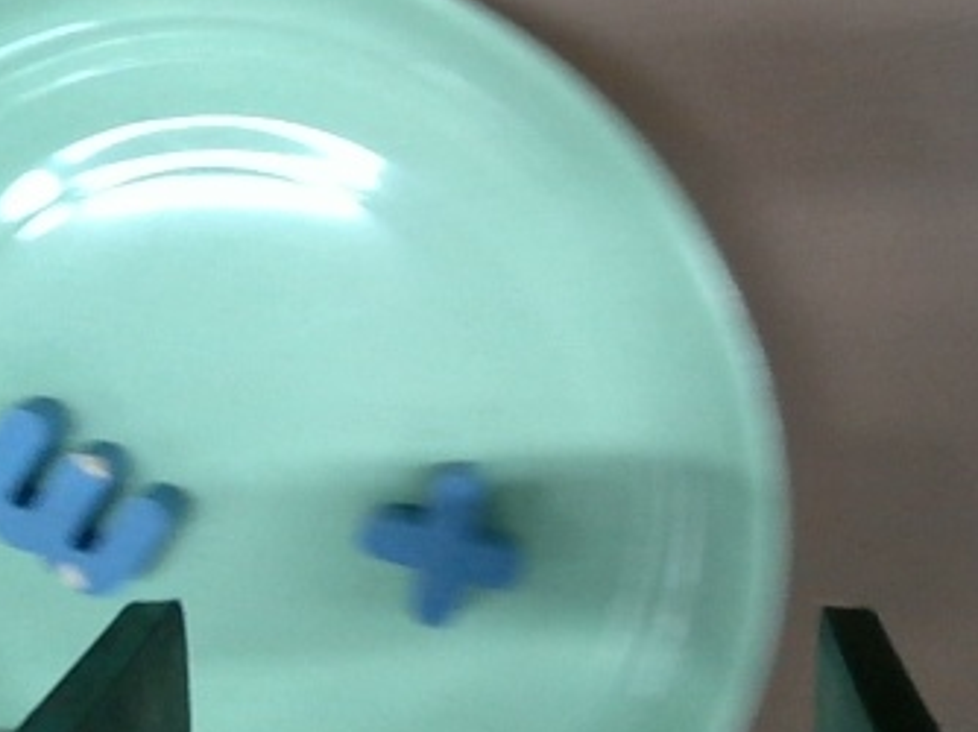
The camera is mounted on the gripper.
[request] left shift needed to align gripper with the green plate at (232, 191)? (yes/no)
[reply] yes
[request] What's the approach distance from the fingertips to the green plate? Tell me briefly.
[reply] Roughly 4.6 cm ahead of the tips.
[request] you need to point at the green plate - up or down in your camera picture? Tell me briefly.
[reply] Up, in the image.
